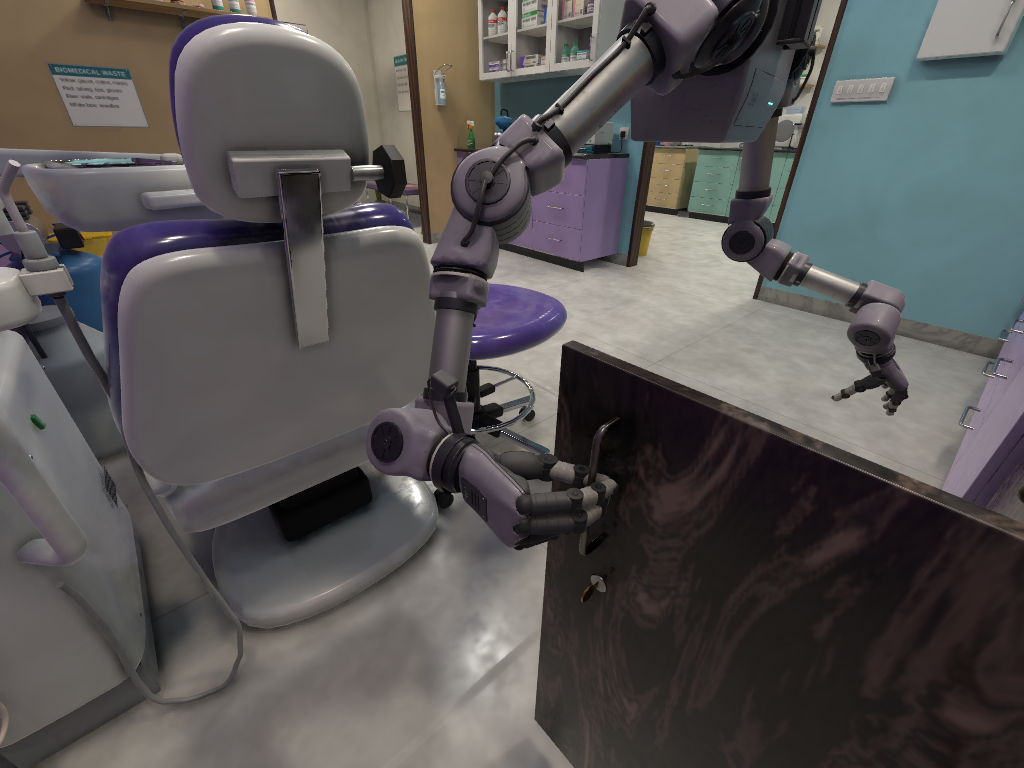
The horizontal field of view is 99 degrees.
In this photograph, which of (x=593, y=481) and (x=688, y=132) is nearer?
(x=593, y=481)

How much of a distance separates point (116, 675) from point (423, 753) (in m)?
0.569

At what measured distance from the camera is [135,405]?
0.550 m

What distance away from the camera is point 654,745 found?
526 mm

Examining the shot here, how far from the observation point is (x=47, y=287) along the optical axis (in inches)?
18.75

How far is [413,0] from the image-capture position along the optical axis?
3.493m

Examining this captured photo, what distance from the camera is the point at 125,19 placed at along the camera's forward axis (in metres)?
2.559

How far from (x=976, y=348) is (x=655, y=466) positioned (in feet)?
9.849

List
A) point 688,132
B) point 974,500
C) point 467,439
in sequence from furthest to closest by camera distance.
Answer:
1. point 974,500
2. point 688,132
3. point 467,439

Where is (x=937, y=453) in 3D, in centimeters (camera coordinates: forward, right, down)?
(156.6, 153.6, 25.1)

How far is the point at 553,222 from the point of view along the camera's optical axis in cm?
355.1

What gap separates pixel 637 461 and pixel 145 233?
1.869ft

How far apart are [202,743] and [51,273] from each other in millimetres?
857

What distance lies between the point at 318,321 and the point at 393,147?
0.256 m

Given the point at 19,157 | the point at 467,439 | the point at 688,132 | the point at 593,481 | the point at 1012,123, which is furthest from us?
the point at 1012,123

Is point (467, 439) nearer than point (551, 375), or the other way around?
point (467, 439)

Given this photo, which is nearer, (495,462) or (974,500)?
(495,462)

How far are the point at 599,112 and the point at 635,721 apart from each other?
2.454 feet

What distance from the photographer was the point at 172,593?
1063 millimetres

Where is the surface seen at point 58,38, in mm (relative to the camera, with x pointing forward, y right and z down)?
(2428, -2540, -1935)

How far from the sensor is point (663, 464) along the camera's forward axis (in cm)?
37.2

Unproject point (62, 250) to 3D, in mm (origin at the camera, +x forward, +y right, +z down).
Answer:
(1785, -1851, -550)

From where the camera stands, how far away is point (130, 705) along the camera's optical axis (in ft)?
2.777
